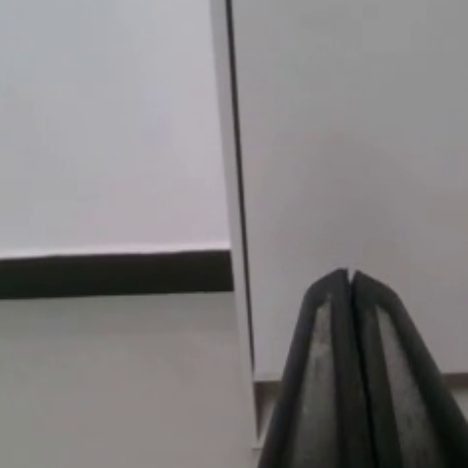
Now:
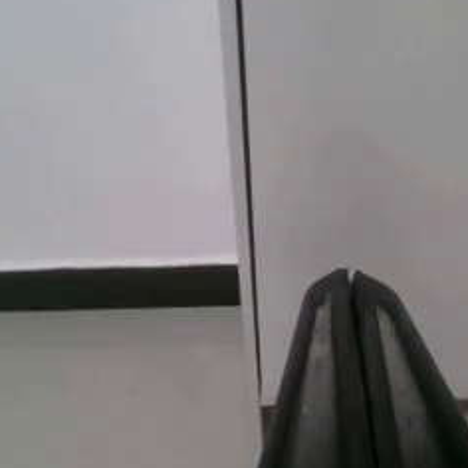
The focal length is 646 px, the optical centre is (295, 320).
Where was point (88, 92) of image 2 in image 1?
[81, 80]
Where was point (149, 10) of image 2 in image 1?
[140, 0]
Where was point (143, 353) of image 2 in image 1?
[138, 338]
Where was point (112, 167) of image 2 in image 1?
[105, 154]
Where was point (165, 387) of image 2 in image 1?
[160, 370]
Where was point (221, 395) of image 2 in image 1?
[214, 377]
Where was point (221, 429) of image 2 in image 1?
[214, 409]
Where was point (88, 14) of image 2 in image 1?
[80, 4]
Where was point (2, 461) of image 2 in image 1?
[1, 443]
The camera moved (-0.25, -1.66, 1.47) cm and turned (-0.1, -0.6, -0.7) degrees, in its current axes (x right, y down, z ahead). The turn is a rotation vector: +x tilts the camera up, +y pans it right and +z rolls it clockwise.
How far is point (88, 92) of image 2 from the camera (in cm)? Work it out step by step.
Same point in image 1: (81, 80)
Lens distortion: small
With the camera's turn undone = (81, 80) rotated by (0.1, 0.6, 0.7) degrees = (91, 77)
Parallax in y = 77 − 92 = -15 px
Pixels from centre = 77 − 320 = -243 px
Depth = (focal length × move down − pixels from centre × move ahead) ÷ parallax = (646 × (-1.66) − (-243) × 1.47) ÷ (-15) = (-1072.36 − (-357.21)) ÷ (-15) = -715.15 ÷ (-15) = 47.7 cm
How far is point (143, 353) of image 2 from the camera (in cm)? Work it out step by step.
Same point in image 1: (138, 338)
Lens distortion: small
With the camera's turn undone = (138, 338) rotated by (0.1, 0.6, 0.7) degrees = (145, 335)
Parallax in y = 335 − 353 = -18 px
Pixels from centre = 335 − 320 = 15 px
Depth = (focal length × move down − pixels from centre × move ahead) ÷ parallax = (646 × (-1.66) − 15 × 1.47) ÷ (-18) = (-1072.36 − 22.05) ÷ (-18) = -1094.41 ÷ (-18) = 60.8 cm
